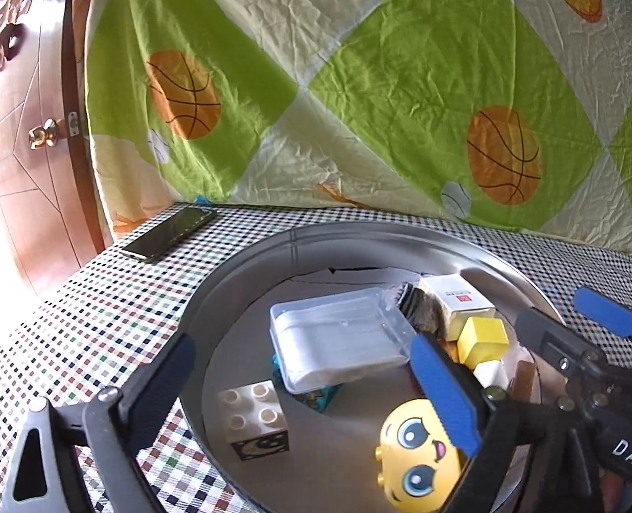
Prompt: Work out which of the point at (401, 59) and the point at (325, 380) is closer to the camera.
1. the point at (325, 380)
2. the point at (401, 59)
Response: 1. the point at (325, 380)

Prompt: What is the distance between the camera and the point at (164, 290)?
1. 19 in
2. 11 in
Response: 2. 11 in

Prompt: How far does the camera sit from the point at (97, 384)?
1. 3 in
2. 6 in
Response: 2. 6 in

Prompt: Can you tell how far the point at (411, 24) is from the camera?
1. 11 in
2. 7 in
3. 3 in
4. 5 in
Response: 1. 11 in

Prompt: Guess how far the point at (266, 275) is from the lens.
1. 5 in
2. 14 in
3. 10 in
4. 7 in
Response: 3. 10 in

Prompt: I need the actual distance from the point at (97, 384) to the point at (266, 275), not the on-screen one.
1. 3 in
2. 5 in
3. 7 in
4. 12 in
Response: 3. 7 in

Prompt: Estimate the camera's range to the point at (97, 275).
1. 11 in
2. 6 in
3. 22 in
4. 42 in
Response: 1. 11 in

